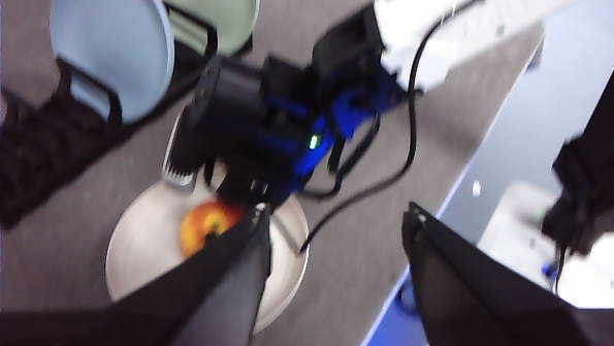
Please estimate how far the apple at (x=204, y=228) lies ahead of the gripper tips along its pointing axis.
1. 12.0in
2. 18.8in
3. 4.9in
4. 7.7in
1
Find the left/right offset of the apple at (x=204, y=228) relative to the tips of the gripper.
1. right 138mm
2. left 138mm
2
